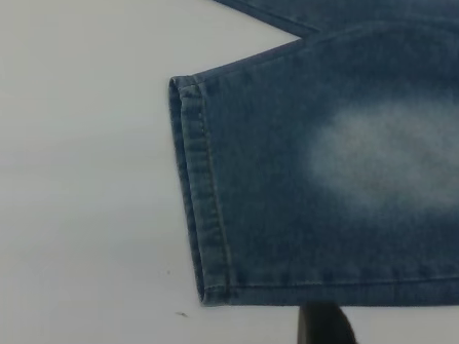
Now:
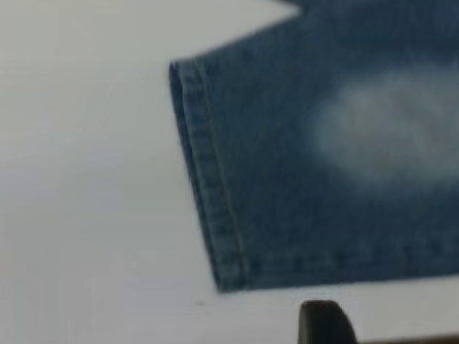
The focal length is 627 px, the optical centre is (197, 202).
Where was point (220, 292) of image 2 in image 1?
[203, 304]
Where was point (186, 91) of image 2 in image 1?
[184, 106]
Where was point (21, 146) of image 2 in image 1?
[13, 147]
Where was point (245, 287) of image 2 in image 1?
[230, 300]
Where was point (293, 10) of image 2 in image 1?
[292, 39]
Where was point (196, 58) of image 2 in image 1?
[196, 74]
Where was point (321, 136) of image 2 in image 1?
[316, 157]
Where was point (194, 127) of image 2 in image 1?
[189, 141]
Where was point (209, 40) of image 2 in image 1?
[210, 60]
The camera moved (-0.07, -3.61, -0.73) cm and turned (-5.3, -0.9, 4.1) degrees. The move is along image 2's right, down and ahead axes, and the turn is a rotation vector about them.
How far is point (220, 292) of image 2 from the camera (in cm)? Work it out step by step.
Same point in image 1: (203, 304)
Lens distortion: small
Without the rotation = (203, 304) rotated by (5.3, 0.9, -4.1) degrees = (218, 244)
Parallax in y = 244 - 292 = -48 px
Pixels from centre = 244 - 202 = 42 px
Depth = (focal length × move down - pixels from centre × move ahead) / parallax = (627 × (-3.61) - 42 × (-0.73)) / (-48) = (-2263.47 - (-30.66)) / (-48) = -2232.81 / (-48) = 46.5 cm
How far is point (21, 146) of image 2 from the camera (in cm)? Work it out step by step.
Same point in image 1: (13, 147)
Lens distortion: small
Without the rotation = (13, 147) rotated by (5.3, 0.9, -4.1) degrees = (16, 101)
Parallax in y = 101 - 146 = -45 px
Pixels from centre = 101 - 202 = -101 px
Depth = (focal length × move down - pixels from centre × move ahead) / parallax = (627 × (-3.61) - (-101) × (-0.73)) / (-45) = (-2263.47 - 73.73) / (-45) = -2337.2 / (-45) = 51.9 cm
